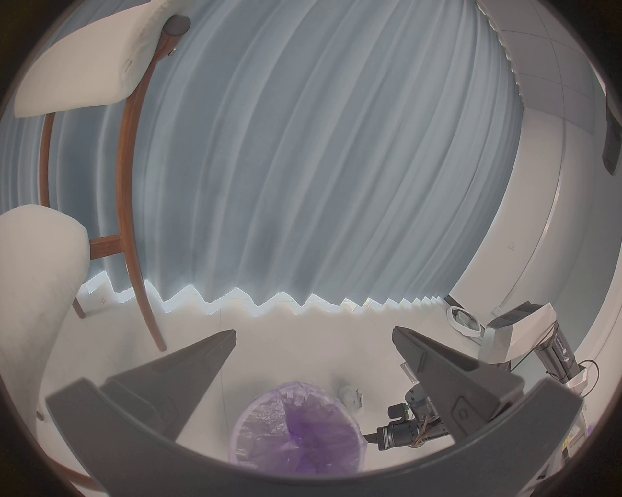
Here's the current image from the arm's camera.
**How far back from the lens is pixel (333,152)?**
About 51.7 centimetres.

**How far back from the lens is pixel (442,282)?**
About 135.6 centimetres.

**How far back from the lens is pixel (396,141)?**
About 53.8 centimetres.

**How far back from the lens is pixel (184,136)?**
About 30.5 centimetres.

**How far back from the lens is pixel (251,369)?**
About 45.1 centimetres.

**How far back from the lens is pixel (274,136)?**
About 42.9 centimetres.

